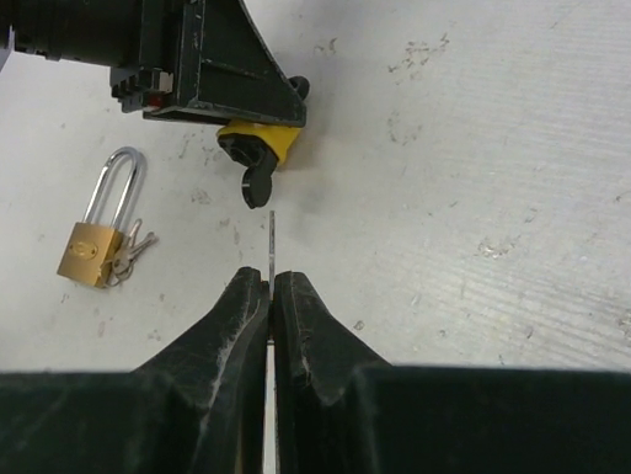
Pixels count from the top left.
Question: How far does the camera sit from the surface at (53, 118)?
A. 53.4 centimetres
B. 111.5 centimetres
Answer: A

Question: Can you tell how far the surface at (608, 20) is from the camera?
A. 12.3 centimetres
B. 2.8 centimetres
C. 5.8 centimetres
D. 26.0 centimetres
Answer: D

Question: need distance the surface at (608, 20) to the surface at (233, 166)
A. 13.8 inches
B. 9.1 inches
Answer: B

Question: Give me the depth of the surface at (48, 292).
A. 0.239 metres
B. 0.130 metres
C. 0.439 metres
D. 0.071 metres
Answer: C

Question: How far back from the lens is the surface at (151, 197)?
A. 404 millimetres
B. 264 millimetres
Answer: A

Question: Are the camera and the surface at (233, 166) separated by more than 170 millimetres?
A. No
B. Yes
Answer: B

